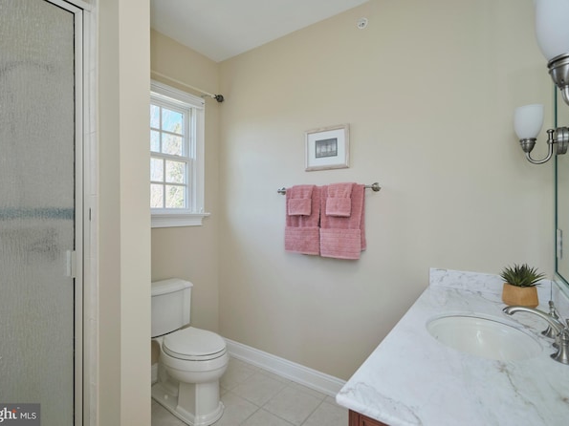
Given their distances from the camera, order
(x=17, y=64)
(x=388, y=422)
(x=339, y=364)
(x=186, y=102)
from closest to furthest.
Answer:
(x=388, y=422) < (x=17, y=64) < (x=339, y=364) < (x=186, y=102)

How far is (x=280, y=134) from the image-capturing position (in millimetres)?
2340

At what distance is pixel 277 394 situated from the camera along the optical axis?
206 cm

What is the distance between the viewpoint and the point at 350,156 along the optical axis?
6.59 feet

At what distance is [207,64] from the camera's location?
2.61 m

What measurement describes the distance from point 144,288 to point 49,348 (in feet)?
1.58

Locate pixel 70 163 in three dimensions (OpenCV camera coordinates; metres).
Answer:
(-1.02, -0.23, 1.34)

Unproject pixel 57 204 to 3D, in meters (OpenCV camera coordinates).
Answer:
(-1.04, -0.04, 1.30)

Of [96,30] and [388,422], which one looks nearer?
[388,422]

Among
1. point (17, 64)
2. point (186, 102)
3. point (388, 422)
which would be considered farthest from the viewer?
point (186, 102)

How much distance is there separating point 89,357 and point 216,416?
878 millimetres

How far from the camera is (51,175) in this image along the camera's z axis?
1.28 meters

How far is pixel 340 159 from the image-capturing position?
203cm

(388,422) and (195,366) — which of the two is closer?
(388,422)

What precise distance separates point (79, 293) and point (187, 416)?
3.40 feet

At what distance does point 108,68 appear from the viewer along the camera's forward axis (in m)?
1.29

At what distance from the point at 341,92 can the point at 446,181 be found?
92cm

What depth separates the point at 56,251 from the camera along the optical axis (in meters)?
1.30

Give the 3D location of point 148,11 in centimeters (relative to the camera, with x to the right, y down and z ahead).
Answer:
(-64, -94, 133)

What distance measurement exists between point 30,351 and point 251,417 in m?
1.27

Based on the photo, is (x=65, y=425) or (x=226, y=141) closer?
(x=65, y=425)

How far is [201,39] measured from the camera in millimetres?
2340

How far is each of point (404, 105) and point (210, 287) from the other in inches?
84.0
